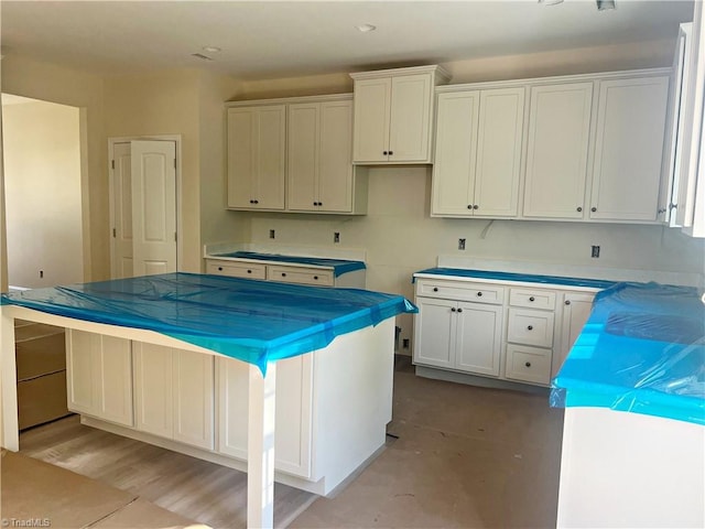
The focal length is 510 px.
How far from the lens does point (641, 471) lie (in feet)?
5.41

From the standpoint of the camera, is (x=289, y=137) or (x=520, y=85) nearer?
(x=520, y=85)

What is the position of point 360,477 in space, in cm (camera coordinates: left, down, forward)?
(-4, 110, 265)

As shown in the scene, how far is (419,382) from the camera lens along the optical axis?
4.21 m

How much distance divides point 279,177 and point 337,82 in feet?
3.58

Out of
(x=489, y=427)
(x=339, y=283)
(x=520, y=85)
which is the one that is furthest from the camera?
(x=339, y=283)

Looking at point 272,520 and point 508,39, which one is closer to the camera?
point 272,520

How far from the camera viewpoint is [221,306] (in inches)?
101

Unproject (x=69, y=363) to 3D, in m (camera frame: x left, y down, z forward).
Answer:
(1.70, 0.59, 3.09)

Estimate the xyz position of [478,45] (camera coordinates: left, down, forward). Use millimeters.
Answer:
(-986, -1710, 4016)

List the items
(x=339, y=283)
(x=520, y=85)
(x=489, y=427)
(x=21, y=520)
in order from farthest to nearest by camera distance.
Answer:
1. (x=339, y=283)
2. (x=520, y=85)
3. (x=489, y=427)
4. (x=21, y=520)

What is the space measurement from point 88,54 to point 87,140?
3.54ft

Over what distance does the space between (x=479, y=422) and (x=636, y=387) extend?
1.97 meters

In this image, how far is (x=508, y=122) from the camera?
4047mm

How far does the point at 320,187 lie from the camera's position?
487 centimetres

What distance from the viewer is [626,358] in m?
1.85

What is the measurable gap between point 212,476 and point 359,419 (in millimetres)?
809

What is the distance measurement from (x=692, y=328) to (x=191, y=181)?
14.1ft

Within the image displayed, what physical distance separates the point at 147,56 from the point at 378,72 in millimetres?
2079

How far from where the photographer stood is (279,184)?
5062 millimetres

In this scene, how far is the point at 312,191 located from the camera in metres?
4.91

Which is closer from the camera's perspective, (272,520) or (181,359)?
(272,520)

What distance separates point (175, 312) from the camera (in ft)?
7.91
